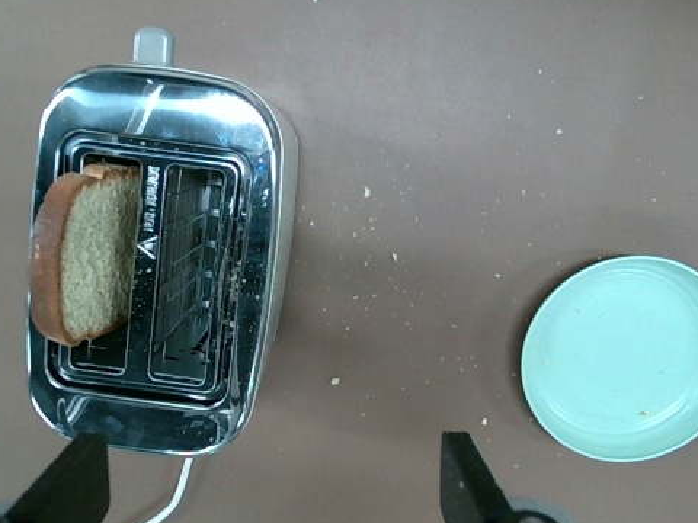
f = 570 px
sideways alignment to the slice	12.0 centimeters left
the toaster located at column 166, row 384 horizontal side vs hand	left
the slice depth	31.7 centimeters
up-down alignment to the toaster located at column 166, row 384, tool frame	5.2 centimeters down
